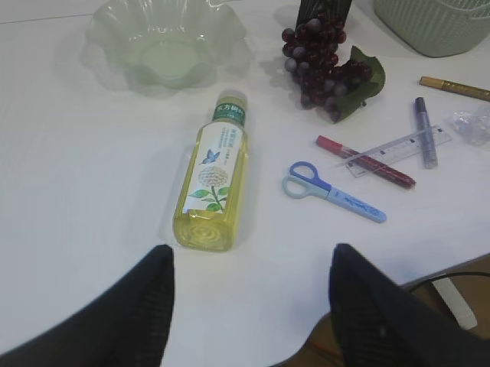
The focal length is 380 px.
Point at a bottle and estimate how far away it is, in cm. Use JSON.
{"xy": [207, 215], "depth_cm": 34.2}
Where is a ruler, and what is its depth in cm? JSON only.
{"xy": [406, 147], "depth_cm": 48.7}
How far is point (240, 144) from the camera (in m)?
0.40
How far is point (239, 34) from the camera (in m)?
0.55
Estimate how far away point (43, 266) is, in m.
0.37
